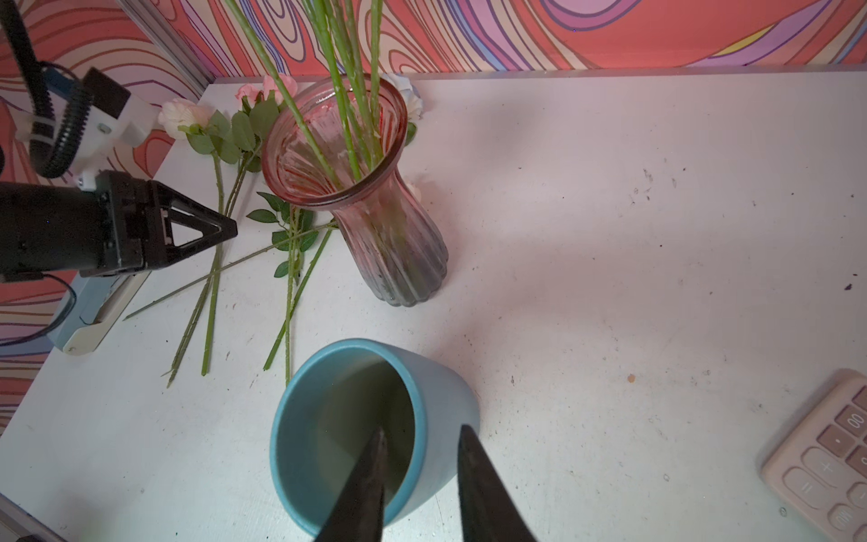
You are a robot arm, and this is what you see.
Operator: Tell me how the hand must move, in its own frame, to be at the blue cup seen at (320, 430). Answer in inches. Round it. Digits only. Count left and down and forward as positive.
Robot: (2, 2, 2)
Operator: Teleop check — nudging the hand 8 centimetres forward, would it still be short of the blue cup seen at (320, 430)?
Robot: No.
